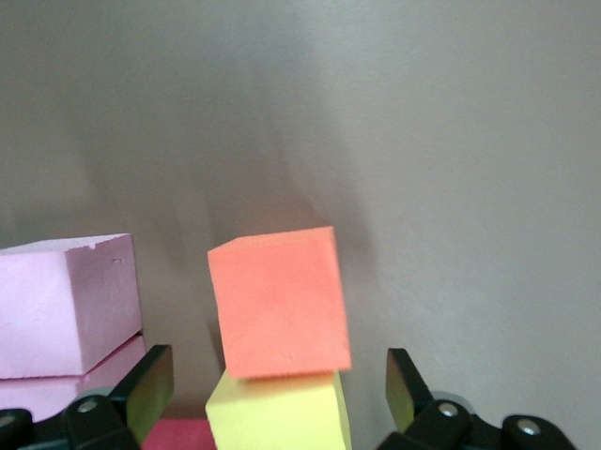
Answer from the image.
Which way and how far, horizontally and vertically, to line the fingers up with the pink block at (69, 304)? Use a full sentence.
You point straight at the pink block at (69, 304) after moving 10.2 cm to the left and 2.5 cm up.
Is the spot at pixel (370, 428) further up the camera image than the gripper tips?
No.
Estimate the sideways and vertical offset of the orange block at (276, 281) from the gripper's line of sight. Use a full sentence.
Before approaching the orange block at (276, 281), the arm must first move 0.1 cm to the left and 4.1 cm up.
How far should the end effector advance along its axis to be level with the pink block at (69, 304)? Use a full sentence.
Along the gripper's pointing direction, the pink block at (69, 304) lies ahead of the fingertips by 1.2 cm.
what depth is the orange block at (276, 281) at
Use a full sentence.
The distance between the camera and the orange block at (276, 281) comes out to 15.3 cm.
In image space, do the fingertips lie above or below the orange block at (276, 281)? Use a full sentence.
The fingertips appear below the orange block at (276, 281) in the photo.
